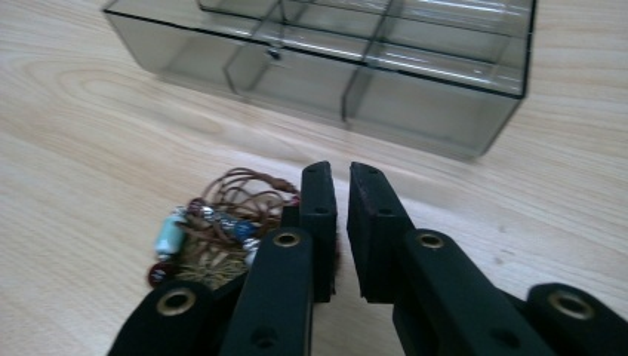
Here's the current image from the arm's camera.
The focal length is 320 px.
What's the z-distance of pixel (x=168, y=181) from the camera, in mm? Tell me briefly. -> Pixel (x=168, y=181) appears at a camera distance of 152 millimeters.
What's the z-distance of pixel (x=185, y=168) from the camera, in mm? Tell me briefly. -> Pixel (x=185, y=168) appears at a camera distance of 155 millimeters.
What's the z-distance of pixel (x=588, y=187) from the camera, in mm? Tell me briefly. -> Pixel (x=588, y=187) appears at a camera distance of 134 millimeters.
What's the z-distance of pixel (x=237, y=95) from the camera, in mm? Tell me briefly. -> Pixel (x=237, y=95) appears at a camera distance of 178 millimeters.
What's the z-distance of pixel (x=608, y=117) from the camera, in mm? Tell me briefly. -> Pixel (x=608, y=117) appears at a camera distance of 151 millimeters.
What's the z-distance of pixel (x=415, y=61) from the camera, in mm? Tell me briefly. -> Pixel (x=415, y=61) appears at a camera distance of 180 millimeters.
